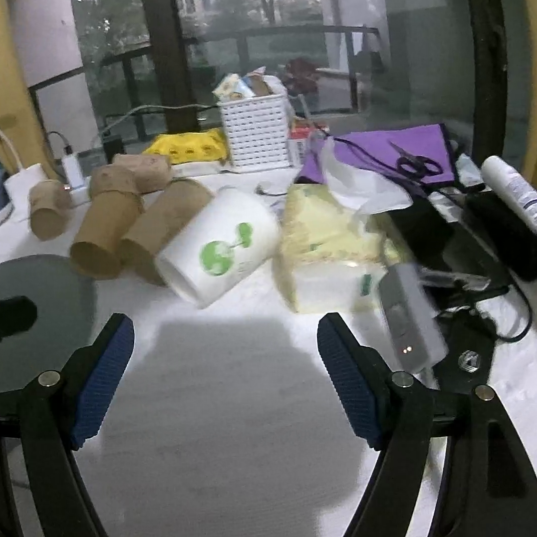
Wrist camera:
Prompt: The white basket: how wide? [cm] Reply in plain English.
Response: I'd say 9.4cm.

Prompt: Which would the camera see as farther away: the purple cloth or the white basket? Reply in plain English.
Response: The white basket, it's more distant.

